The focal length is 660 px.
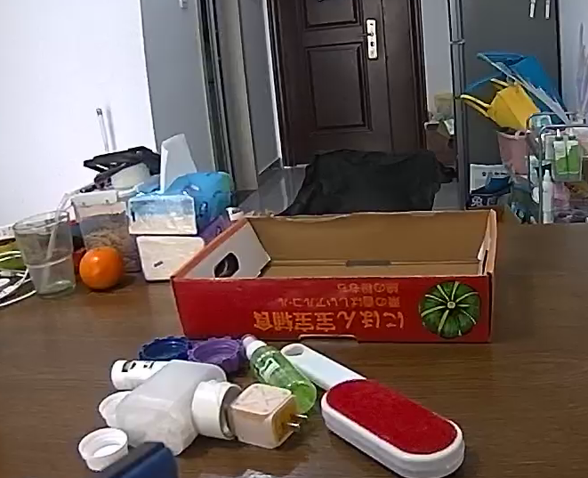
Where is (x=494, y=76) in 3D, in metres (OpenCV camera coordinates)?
(0.961, -0.810, 3.085)

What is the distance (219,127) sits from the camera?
427.4 centimetres

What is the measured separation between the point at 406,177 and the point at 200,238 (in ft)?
4.347

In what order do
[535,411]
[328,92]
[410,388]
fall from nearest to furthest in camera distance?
[535,411], [410,388], [328,92]

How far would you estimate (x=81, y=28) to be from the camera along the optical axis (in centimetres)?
308.6

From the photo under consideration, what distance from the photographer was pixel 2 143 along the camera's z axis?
3.364 m

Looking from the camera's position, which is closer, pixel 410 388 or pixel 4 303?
pixel 410 388

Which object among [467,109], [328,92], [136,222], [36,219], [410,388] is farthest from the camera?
[328,92]

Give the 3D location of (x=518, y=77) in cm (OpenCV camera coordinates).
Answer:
(94.5, -70.9, 268.3)

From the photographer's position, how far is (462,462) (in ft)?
1.462

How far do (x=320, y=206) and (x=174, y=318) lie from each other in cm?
148.7

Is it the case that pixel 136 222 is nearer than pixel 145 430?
No

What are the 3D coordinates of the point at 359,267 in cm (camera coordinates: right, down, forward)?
(8.5, 3.7, 85.2)

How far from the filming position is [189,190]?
873 millimetres

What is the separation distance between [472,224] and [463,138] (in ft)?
8.991

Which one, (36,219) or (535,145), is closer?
(36,219)

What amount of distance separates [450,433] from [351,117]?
490.1 centimetres

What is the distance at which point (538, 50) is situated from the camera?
3.130m

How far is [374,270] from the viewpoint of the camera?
846 millimetres

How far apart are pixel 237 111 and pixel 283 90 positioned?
0.875m

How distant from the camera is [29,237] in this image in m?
0.882

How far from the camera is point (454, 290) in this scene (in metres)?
0.603

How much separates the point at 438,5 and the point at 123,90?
2.722 m
